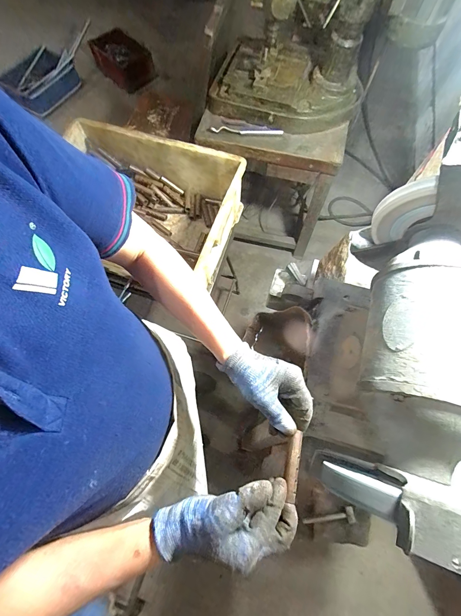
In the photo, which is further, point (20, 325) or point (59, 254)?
point (59, 254)

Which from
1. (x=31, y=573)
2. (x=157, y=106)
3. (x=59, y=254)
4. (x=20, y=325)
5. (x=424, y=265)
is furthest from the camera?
(x=157, y=106)

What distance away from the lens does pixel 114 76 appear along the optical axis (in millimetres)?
2031

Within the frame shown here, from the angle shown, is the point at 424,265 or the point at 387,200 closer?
the point at 424,265

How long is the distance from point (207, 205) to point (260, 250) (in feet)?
2.420

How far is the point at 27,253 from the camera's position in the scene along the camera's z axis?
7.93 inches

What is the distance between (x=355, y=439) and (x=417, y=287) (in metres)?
0.320

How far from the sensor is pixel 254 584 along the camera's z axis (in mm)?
1048

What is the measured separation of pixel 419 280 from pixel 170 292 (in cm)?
32.7

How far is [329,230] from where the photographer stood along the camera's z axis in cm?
164.0

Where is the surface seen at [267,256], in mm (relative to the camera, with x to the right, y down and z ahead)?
(194, -269, 1533)

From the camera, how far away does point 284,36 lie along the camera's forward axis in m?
1.166

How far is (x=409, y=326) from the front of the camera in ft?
1.198

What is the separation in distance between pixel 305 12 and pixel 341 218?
34.57 inches

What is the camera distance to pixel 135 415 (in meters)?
0.304

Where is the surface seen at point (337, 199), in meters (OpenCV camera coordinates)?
(0.626, -0.639, 1.715)

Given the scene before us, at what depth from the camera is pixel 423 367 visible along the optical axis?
1.115ft

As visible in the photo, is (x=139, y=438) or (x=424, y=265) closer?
(x=139, y=438)

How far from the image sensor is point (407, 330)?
364 mm

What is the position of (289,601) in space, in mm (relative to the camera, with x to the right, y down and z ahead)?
(201, 1003, 999)

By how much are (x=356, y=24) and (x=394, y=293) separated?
34.92 inches

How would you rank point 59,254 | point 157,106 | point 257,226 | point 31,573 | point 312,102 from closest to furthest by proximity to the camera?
point 59,254
point 31,573
point 312,102
point 157,106
point 257,226

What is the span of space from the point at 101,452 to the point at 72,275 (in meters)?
0.159
